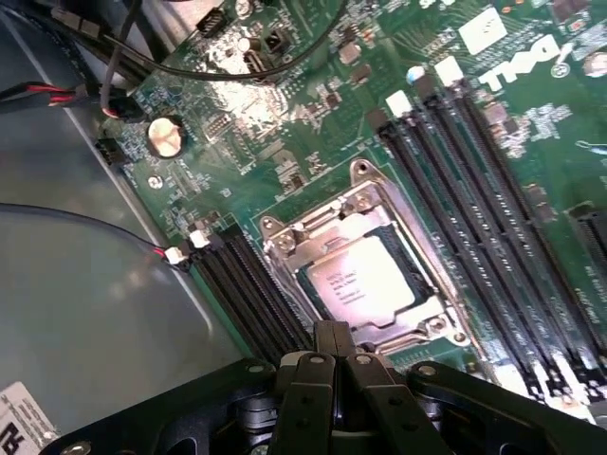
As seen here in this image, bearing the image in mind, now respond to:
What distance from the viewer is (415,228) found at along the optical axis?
0.17 metres

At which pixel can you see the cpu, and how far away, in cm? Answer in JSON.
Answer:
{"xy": [365, 281], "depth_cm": 18.0}

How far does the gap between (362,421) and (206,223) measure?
14.5 cm

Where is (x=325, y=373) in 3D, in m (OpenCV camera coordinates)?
(0.006, 0.039, 0.102)

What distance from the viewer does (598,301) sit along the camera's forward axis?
0.518ft

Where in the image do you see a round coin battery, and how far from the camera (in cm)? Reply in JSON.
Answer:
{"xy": [165, 136], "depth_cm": 19.3}

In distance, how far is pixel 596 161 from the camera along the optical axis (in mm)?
143

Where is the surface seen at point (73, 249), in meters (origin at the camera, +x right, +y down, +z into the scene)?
(-0.107, 0.008, 0.173)

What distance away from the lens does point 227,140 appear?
0.19m

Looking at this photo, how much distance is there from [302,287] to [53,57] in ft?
0.63

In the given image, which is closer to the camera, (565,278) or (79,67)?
(565,278)

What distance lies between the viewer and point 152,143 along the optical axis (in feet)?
0.65

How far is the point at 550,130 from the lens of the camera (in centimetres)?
14.4

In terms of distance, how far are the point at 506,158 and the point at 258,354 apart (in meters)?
0.17

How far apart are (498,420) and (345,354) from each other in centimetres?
4.9

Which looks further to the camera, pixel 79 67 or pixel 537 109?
pixel 79 67

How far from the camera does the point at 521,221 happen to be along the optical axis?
15.5 cm

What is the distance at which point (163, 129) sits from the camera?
0.632 ft

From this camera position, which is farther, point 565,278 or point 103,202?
point 103,202
